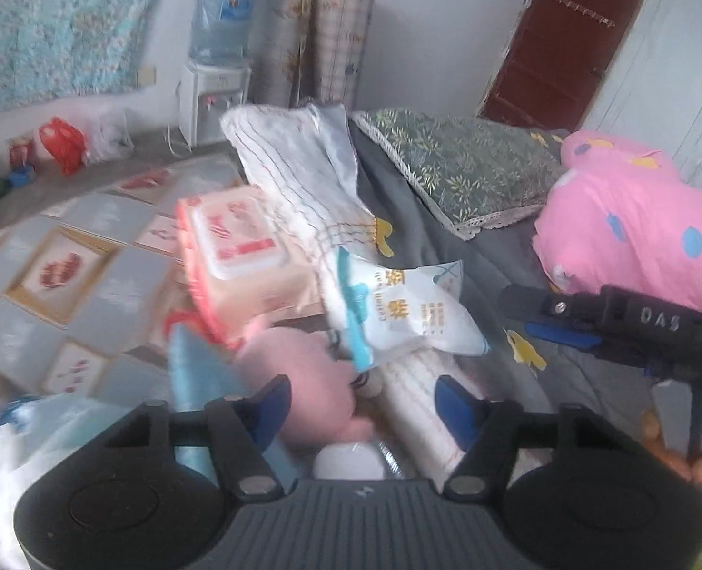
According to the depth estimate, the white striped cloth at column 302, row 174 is 406 millimeters from the camera.
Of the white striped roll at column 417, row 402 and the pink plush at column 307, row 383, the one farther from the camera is the white striped roll.
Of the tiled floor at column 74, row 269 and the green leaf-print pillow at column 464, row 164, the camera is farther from the green leaf-print pillow.
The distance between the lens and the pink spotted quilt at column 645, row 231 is 429 millimeters.
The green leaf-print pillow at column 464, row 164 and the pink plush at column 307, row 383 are 453 millimeters apart.
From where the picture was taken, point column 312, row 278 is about 345 millimeters away.
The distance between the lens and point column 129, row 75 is 1166 millimeters.
